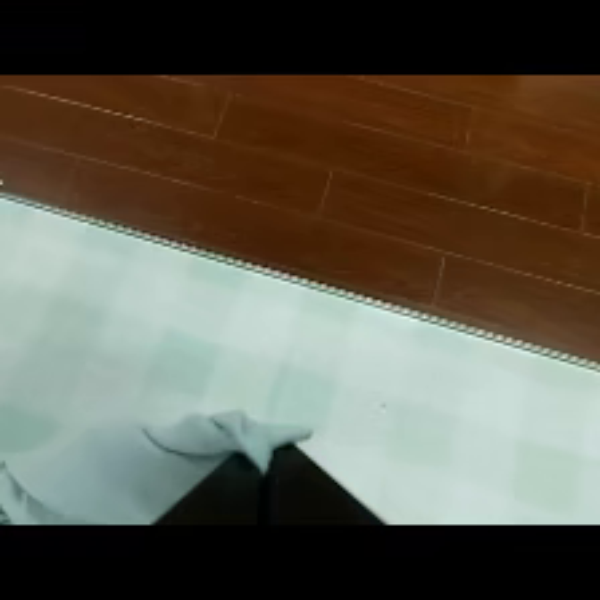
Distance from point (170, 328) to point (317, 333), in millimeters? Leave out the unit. 96
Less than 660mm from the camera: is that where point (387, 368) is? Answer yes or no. Yes
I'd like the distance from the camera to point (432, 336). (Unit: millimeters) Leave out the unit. 399
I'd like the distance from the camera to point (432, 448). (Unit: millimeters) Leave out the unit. 372
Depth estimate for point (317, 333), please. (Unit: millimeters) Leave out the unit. 399
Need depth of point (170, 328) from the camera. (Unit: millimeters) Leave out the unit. 399
